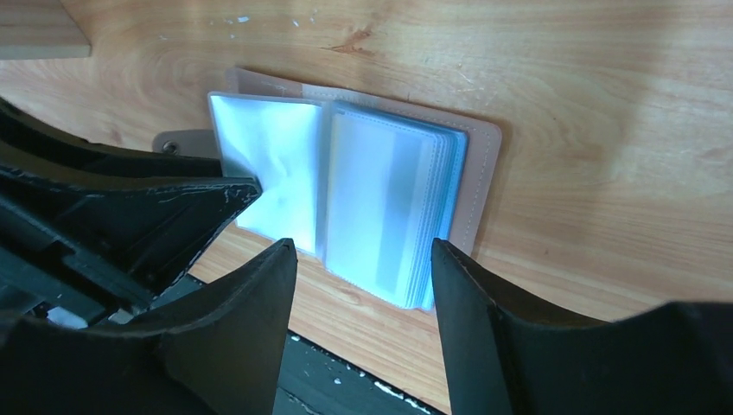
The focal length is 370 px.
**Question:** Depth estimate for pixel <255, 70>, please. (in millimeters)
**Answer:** 211

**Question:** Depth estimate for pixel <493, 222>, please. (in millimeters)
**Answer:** 166

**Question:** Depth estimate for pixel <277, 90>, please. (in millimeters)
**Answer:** 207

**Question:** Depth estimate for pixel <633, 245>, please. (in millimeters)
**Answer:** 139

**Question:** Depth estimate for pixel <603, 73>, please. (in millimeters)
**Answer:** 126

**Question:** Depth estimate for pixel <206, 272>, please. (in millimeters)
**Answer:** 320

